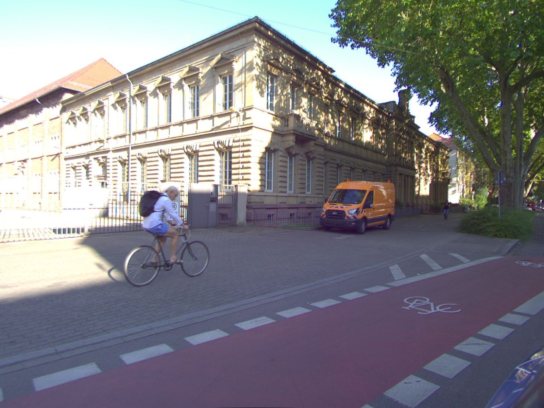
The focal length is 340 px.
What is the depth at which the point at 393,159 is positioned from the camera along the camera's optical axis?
116ft

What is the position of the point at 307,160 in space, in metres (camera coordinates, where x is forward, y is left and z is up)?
(22.70, -2.38, 2.80)

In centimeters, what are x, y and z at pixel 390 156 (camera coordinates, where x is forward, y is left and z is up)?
(3533, -1222, 475)

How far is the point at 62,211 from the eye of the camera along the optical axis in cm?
1069

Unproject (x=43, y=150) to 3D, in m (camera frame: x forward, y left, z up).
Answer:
(34.61, 24.25, 5.49)

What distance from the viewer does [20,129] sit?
39.1 metres

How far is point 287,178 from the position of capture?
19.9 meters

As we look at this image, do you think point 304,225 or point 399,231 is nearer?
point 399,231

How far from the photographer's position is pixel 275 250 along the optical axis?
33.2 ft

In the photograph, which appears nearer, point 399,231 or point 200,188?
point 200,188

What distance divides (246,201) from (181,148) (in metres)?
6.47

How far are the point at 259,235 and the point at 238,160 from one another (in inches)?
233

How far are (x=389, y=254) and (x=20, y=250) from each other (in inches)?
393

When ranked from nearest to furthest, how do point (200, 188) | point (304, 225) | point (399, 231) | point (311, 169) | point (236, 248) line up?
point (236, 248) < point (200, 188) < point (399, 231) < point (304, 225) < point (311, 169)

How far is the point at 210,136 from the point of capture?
1936cm

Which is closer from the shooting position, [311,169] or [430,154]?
[311,169]

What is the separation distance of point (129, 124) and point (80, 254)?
62.3 ft

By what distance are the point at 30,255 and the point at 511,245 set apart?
1467cm

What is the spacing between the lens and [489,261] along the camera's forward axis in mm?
9009

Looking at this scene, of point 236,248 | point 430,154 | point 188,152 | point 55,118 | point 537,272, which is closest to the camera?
point 537,272

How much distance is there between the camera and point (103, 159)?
27148mm

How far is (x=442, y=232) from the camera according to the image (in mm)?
16816

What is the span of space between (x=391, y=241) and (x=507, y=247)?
362 centimetres
